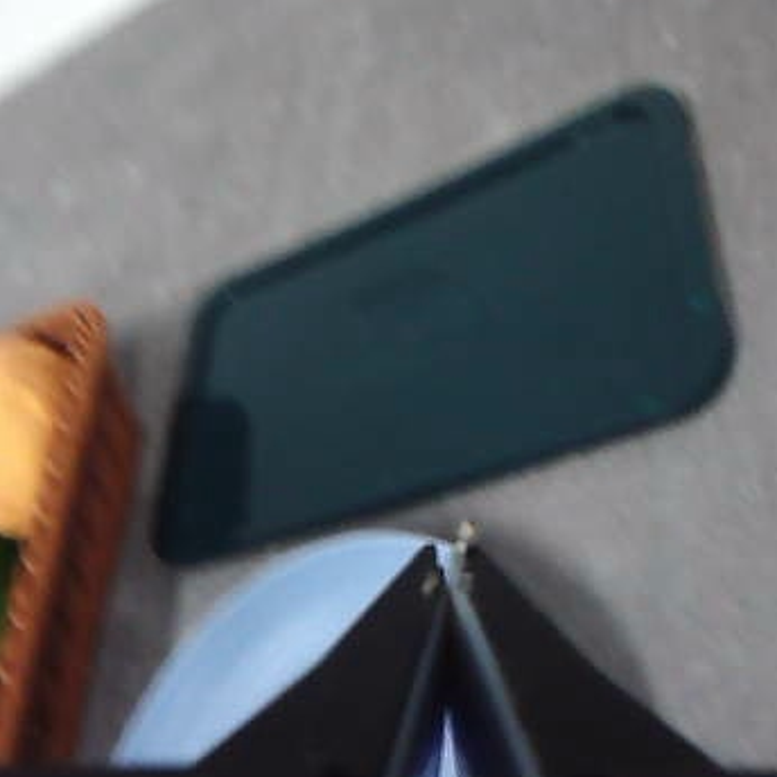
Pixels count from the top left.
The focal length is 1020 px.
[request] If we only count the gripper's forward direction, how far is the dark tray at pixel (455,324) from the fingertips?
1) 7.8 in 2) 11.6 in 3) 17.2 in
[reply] 2
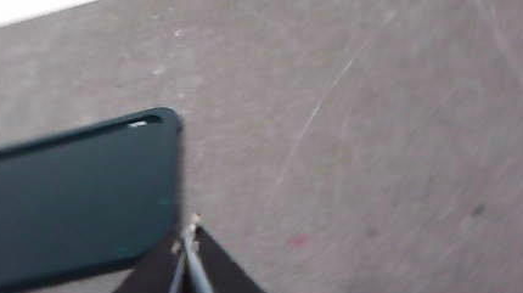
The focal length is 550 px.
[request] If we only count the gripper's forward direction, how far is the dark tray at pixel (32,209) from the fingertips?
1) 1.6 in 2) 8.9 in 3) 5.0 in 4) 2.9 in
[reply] 2
